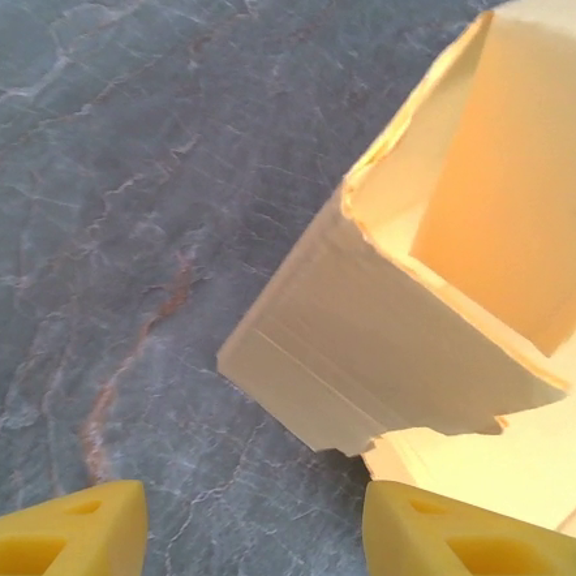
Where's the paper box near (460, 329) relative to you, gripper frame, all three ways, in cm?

About 2.8 cm to the right, 4.0 cm up and 0.7 cm back.

